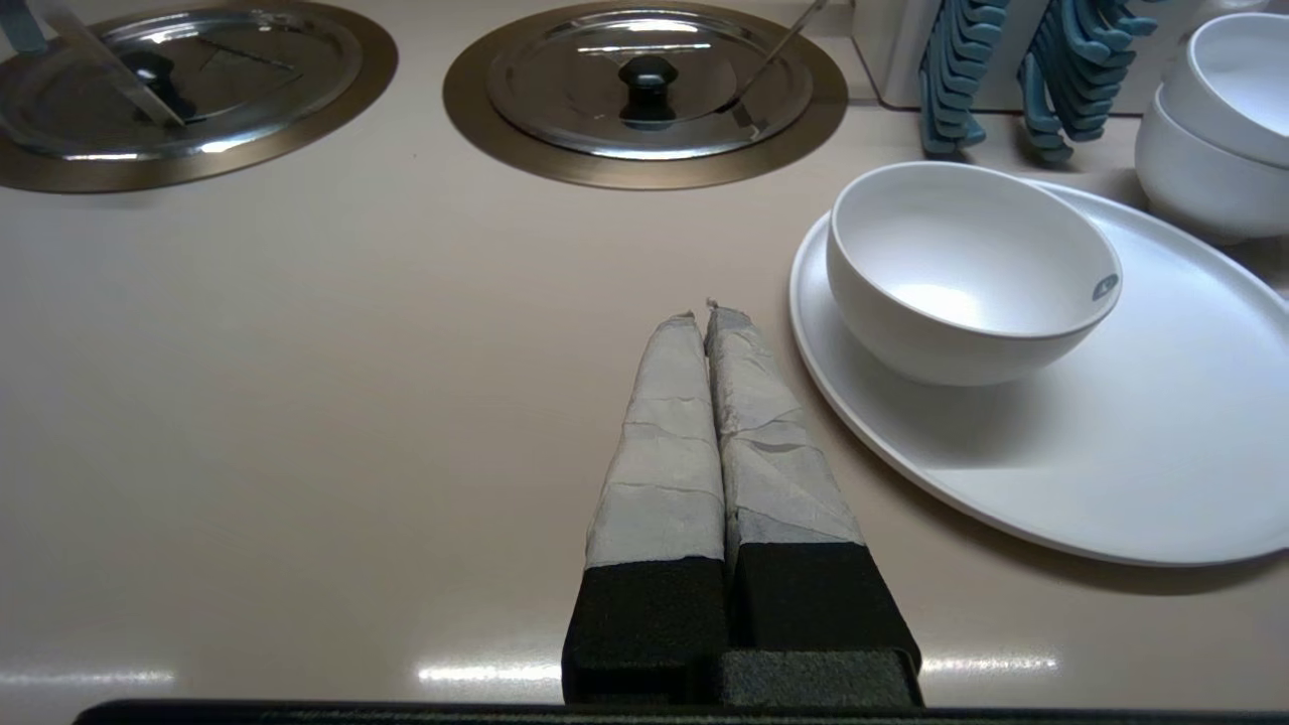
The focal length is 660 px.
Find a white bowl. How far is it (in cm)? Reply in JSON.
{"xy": [967, 262], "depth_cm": 32.3}
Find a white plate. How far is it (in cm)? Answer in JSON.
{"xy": [1158, 443], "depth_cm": 28.8}
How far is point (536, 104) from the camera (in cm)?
48.1
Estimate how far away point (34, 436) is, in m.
0.29
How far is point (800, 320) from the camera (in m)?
0.32
